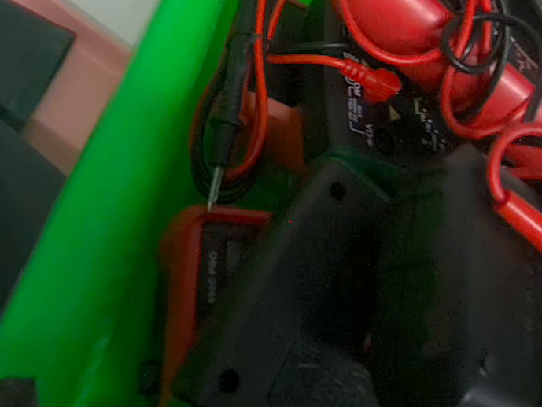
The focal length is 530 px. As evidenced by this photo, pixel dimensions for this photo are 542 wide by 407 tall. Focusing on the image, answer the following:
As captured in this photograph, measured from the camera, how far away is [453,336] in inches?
4.79

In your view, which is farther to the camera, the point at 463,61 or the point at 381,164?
the point at 381,164

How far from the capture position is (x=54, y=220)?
12.5 cm

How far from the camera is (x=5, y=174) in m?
0.188

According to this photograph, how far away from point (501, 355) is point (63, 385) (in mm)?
94

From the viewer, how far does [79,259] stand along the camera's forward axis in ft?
0.413

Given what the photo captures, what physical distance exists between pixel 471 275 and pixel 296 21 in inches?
5.03

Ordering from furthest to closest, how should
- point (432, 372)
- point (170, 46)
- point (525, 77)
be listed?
point (525, 77), point (170, 46), point (432, 372)

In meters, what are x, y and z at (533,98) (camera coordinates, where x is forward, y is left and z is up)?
(0.162, -0.083, 0.032)

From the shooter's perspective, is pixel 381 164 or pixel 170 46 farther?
pixel 381 164

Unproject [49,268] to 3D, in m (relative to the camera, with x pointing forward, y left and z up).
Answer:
(0.122, 0.048, -0.012)

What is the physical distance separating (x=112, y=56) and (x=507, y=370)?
197 mm

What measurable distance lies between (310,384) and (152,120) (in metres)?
0.079

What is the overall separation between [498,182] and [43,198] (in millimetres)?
146

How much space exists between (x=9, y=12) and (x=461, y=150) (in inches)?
7.56

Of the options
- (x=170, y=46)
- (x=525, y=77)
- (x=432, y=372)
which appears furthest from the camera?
(x=525, y=77)

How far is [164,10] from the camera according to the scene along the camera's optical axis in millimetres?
154

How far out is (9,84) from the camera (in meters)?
0.212

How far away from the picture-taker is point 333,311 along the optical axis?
16.0 centimetres

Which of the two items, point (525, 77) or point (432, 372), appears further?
point (525, 77)

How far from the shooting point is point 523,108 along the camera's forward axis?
16.6 centimetres

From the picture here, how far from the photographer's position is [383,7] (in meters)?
0.166

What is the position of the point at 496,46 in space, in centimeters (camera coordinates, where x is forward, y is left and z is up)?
(16.7, -7.5, 4.9)
